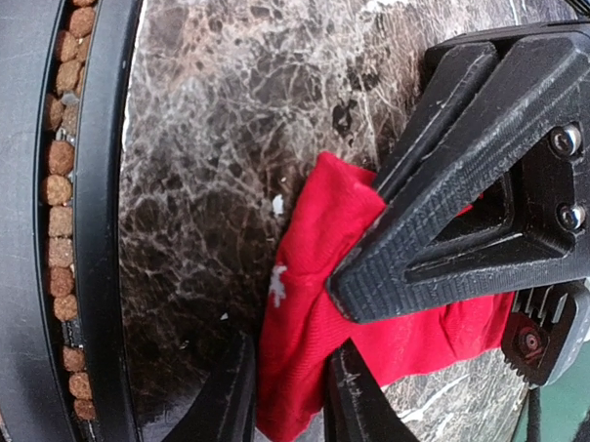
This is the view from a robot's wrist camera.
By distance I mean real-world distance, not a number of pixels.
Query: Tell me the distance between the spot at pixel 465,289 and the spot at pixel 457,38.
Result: I get 8.9 centimeters.
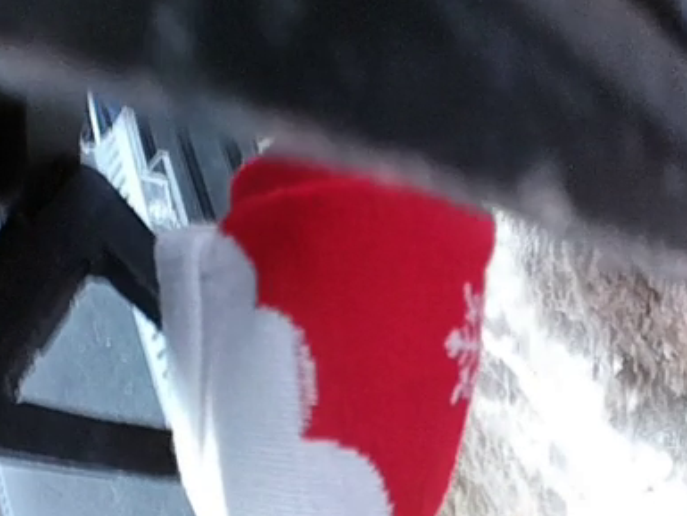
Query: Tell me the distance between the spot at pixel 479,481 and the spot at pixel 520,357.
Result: I get 4.8 centimeters.
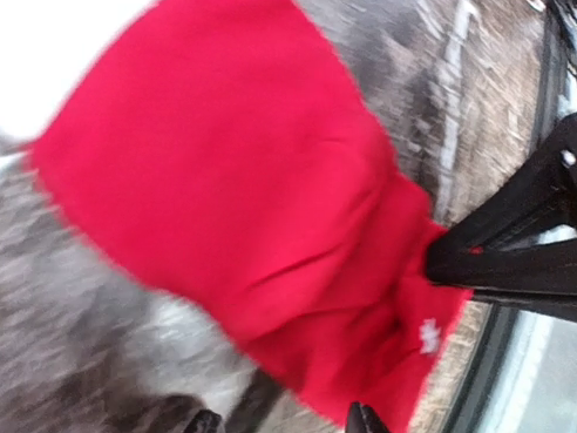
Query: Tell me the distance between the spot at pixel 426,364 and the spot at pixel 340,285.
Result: I get 3.7 centimeters.
